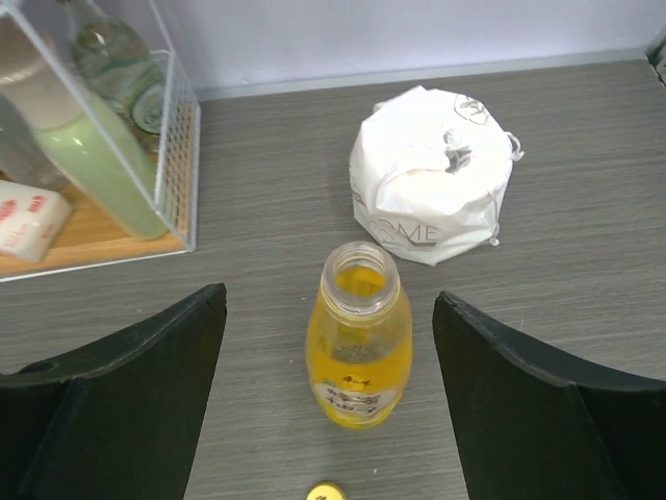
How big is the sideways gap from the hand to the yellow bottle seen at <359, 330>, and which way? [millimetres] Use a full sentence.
I need to move sideways to line up with the yellow bottle seen at <359, 330>, and the move is 14 mm right.
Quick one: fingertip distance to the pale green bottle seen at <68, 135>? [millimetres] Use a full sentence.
Right now, the pale green bottle seen at <68, 135> is 247 mm from the gripper tips.
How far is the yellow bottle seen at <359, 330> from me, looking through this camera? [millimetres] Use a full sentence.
As far as I can tell, the yellow bottle seen at <359, 330> is 177 mm from the camera.
